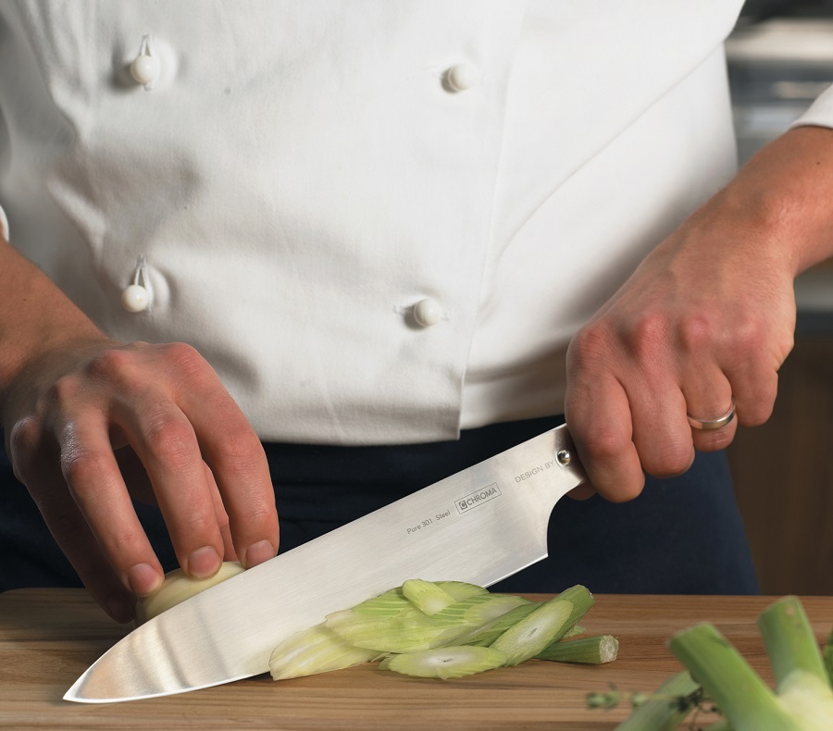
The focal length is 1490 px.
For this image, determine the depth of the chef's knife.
Its depth is about 0.62 m.
